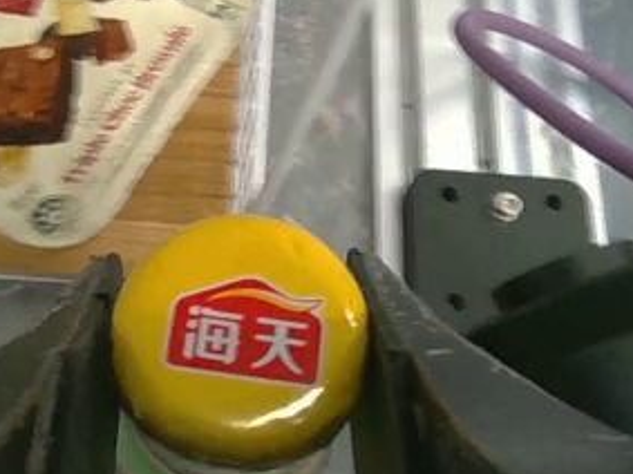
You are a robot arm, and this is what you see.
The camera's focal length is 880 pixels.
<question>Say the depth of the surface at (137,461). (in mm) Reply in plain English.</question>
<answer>Roughly 125 millimeters from the viewpoint.</answer>
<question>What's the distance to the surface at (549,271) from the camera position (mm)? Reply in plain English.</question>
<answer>The camera is 192 millimeters from the surface at (549,271).</answer>
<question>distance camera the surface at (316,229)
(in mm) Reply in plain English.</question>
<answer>Roughly 319 millimeters from the viewpoint.</answer>
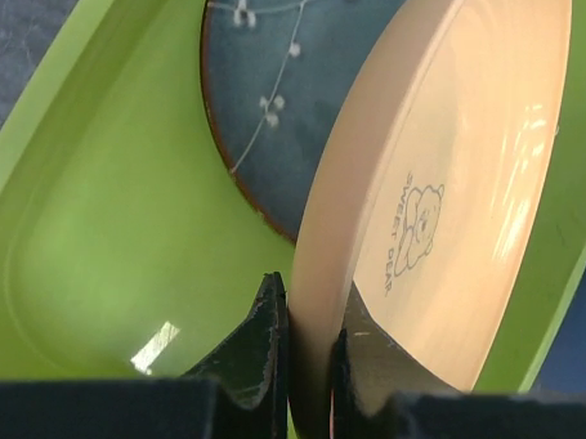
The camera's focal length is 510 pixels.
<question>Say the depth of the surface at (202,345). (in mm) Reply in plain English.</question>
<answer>Roughly 270 millimeters from the viewpoint.</answer>
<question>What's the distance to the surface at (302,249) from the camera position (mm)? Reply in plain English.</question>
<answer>The camera is 110 millimeters from the surface at (302,249).</answer>
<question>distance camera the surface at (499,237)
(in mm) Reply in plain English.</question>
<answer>Roughly 245 millimeters from the viewpoint.</answer>
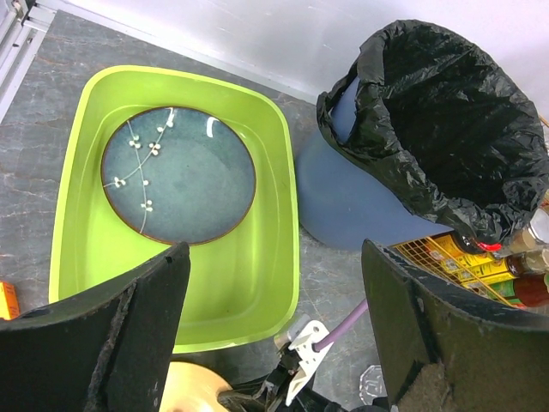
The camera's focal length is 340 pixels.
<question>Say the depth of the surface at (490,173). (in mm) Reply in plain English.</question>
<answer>Roughly 419 millimeters from the viewpoint.</answer>
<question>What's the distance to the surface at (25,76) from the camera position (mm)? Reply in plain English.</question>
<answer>The camera is 461 millimeters from the surface at (25,76).</answer>
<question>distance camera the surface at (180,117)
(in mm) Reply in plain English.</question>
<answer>Roughly 505 millimeters from the viewpoint.</answer>
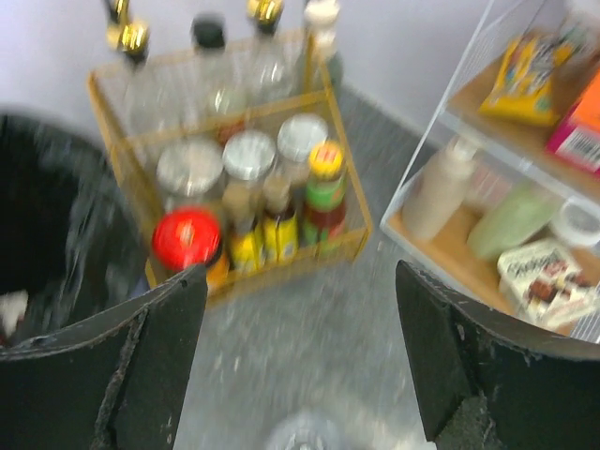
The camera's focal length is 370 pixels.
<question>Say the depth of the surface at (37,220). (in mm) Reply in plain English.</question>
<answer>Roughly 385 millimeters from the viewpoint.</answer>
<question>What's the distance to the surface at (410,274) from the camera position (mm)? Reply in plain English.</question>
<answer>The camera is 131 millimeters from the surface at (410,274).</answer>
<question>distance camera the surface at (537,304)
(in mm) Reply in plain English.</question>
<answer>Roughly 472 millimeters from the viewpoint.</answer>
